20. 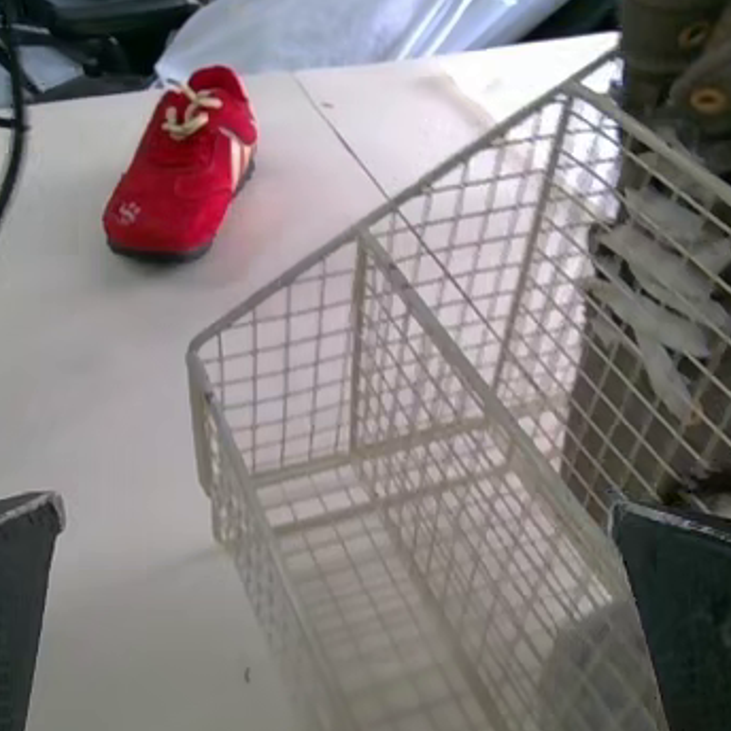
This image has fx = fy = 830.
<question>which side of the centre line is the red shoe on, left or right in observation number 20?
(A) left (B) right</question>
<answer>A</answer>
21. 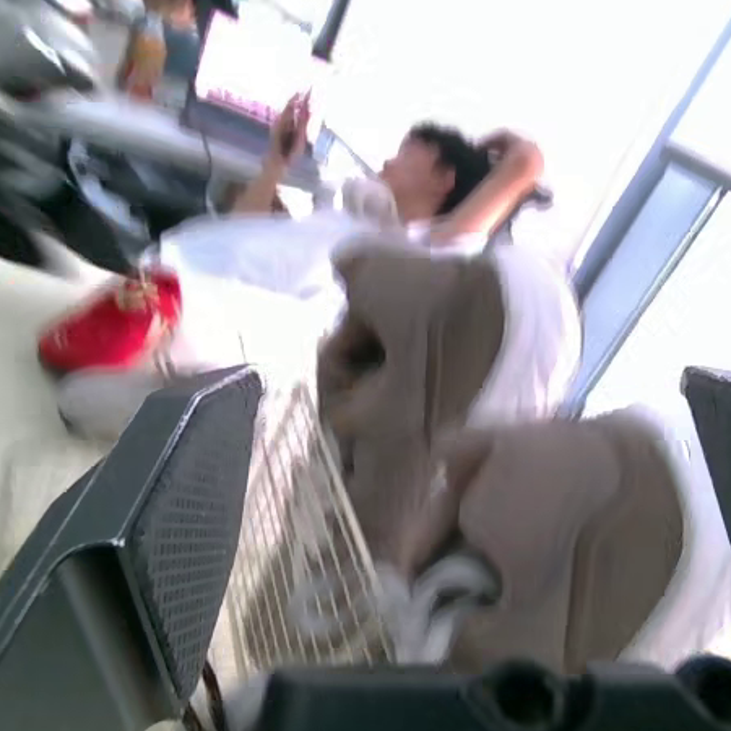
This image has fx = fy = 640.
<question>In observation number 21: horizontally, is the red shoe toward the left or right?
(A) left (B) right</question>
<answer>A</answer>
